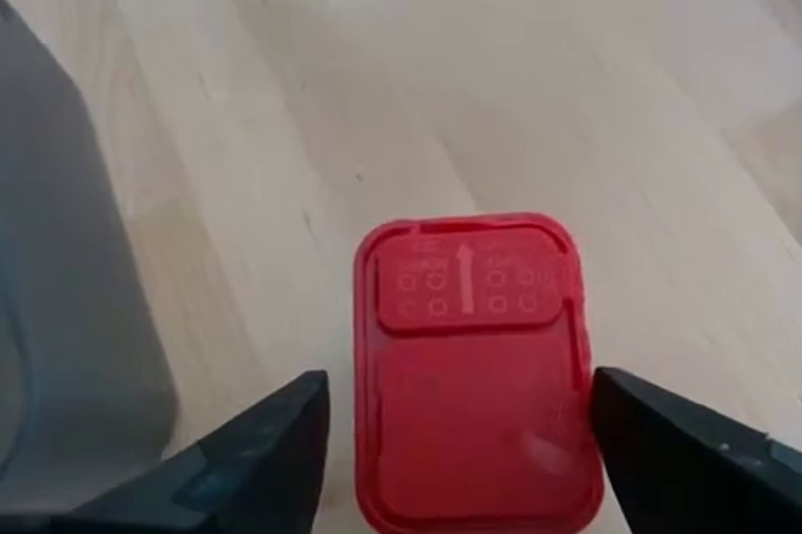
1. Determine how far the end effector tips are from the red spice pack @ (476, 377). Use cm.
0.5 centimeters
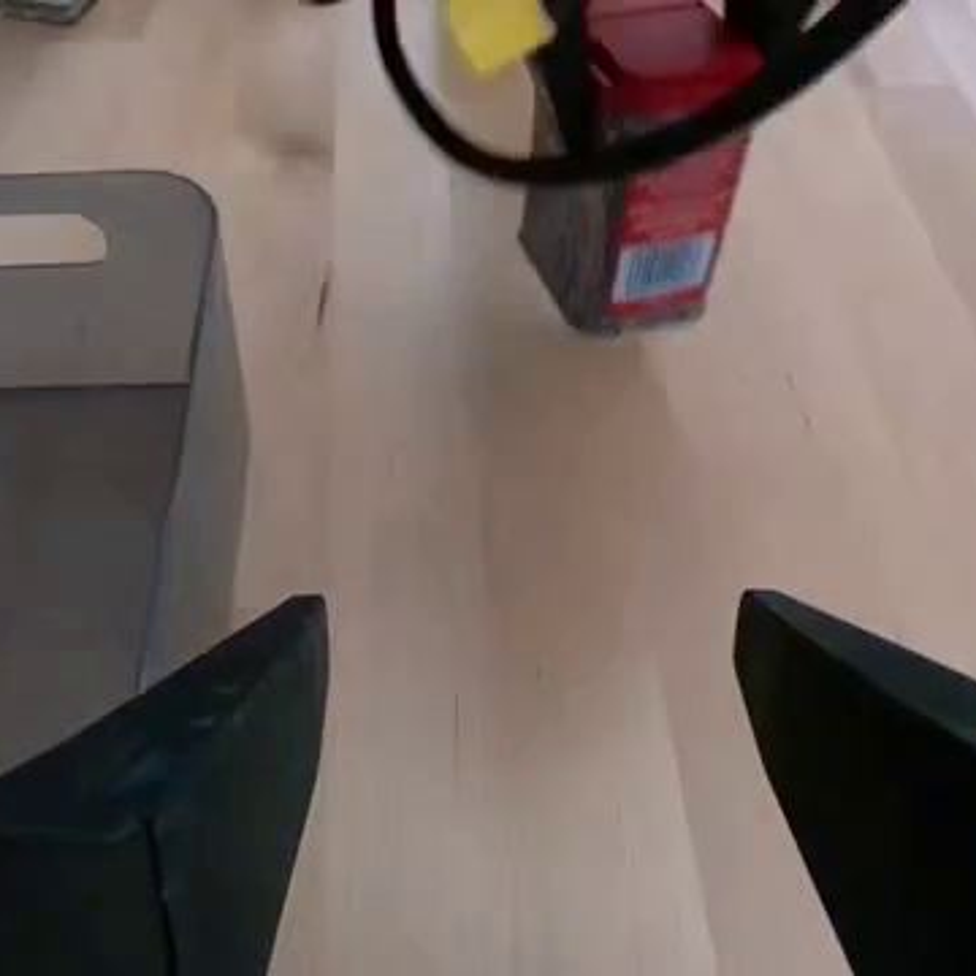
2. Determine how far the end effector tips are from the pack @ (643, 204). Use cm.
15.8 centimeters
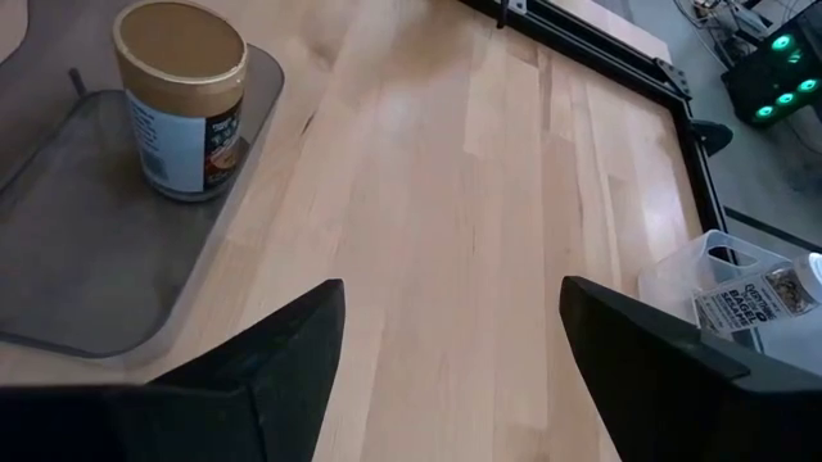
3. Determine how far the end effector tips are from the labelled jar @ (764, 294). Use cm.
41.4 centimeters
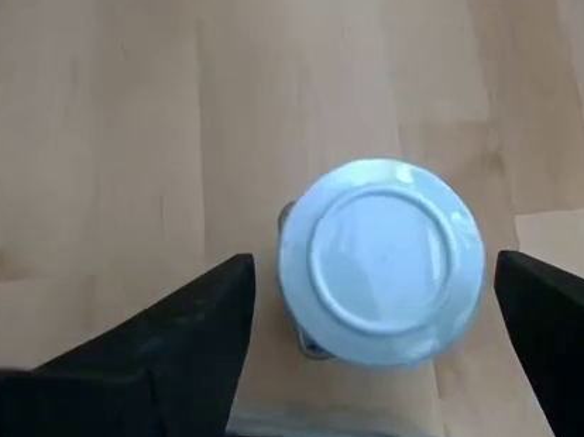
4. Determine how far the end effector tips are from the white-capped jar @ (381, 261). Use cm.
1.3 centimeters
